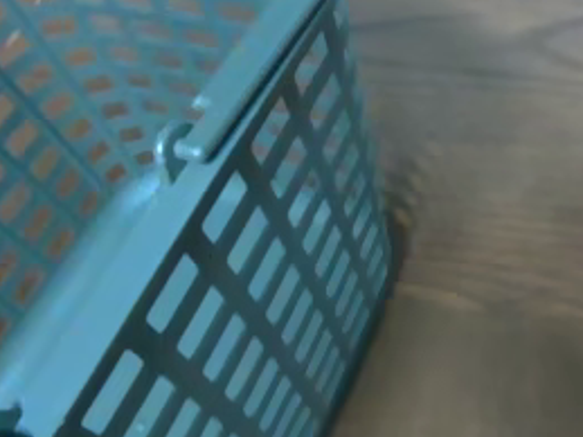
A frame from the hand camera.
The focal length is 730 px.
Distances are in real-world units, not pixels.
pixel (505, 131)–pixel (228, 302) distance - 331mm
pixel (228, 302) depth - 289mm
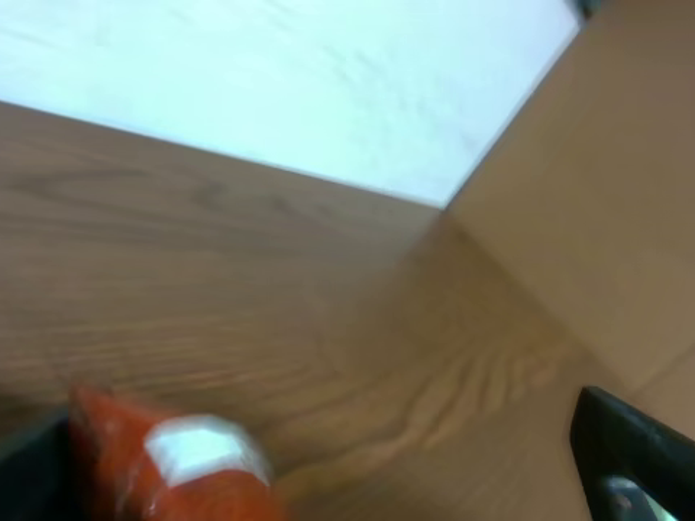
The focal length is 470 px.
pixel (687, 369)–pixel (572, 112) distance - 400mm
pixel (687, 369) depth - 634mm
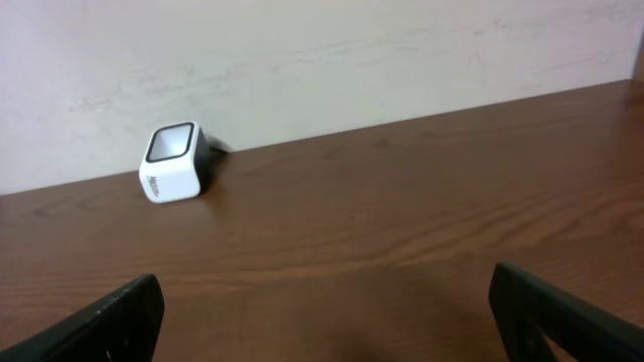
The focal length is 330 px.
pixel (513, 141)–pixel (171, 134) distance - 521mm
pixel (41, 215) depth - 551mm
